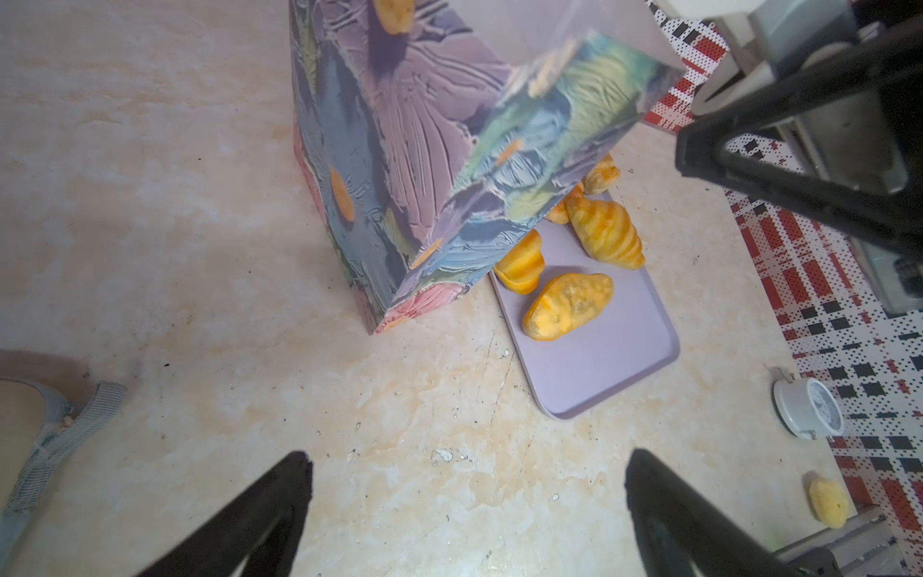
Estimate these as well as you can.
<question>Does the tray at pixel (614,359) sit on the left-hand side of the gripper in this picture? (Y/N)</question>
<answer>N</answer>
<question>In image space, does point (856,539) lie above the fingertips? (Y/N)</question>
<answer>N</answer>
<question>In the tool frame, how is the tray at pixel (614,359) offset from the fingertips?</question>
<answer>right 19.3 centimeters, then down 18.2 centimeters, then forward 27.1 centimeters</answer>
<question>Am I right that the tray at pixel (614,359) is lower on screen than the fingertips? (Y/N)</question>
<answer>N</answer>
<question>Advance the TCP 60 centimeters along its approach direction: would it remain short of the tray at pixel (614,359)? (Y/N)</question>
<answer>N</answer>
